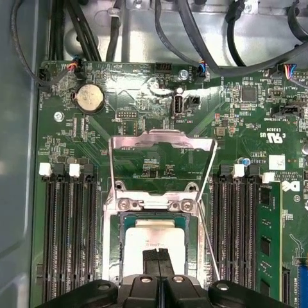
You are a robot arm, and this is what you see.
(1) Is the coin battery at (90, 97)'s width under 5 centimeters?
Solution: yep
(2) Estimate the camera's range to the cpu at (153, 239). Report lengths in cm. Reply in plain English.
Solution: 18.1 centimeters or so.
